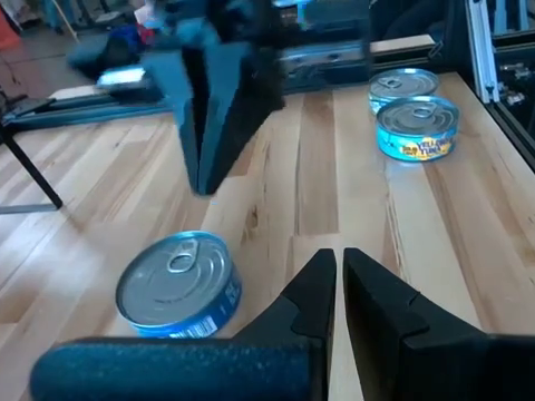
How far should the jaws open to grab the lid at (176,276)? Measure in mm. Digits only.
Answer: 80
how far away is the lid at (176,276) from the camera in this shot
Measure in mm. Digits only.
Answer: 258
